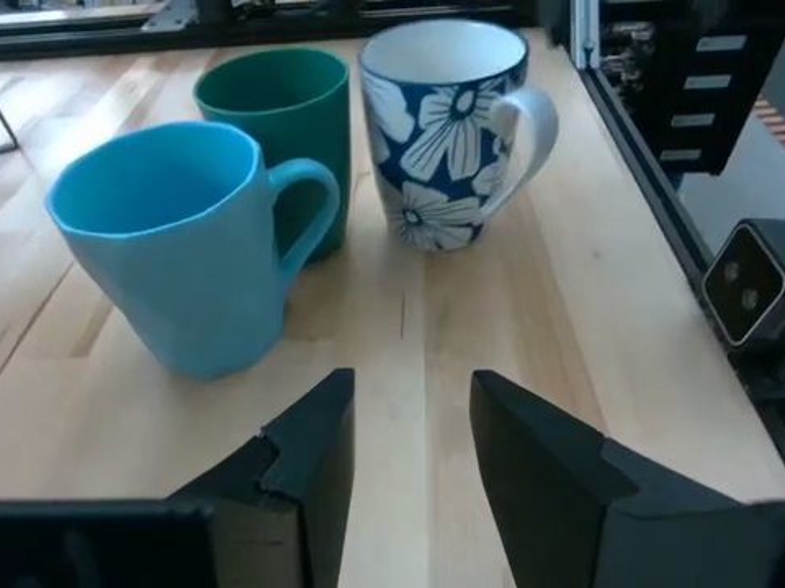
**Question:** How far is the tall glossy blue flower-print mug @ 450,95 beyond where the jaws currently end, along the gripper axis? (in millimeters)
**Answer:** It's 165 millimeters.

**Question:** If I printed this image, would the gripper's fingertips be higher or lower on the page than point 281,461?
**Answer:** The gripper's fingertips are higher in the image.

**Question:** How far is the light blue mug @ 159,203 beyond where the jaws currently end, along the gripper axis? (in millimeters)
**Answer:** It's 165 millimeters.

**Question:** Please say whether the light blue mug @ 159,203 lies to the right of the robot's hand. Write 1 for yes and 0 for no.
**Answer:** 0

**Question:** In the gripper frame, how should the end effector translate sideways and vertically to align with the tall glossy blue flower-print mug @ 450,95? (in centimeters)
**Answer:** The gripper should go 2.8 centimeters right and 6.0 centimeters up.

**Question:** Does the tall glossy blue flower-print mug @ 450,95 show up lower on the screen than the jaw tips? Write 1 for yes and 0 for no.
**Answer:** 0.

